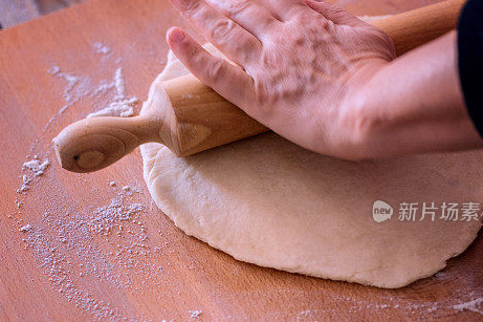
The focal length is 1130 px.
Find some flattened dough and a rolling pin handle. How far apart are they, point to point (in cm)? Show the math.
Flattened dough: pixel (317, 205), depth: about 92.8 cm
Rolling pin handle: pixel (102, 141), depth: about 89.0 cm
Difference across the image: about 18.0 cm
Depth difference = 92.8 - 89.0 = 3.8 cm
Straight-line distance = sqrt(difference across the image^2 + depth difference^2) = sqrt(18.0^2 + 3.8^2) = 18.4 cm
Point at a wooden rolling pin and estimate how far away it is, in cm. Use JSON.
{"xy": [207, 110], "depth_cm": 91.9}
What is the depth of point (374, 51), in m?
0.919
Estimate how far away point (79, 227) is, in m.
0.934
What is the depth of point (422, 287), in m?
0.900
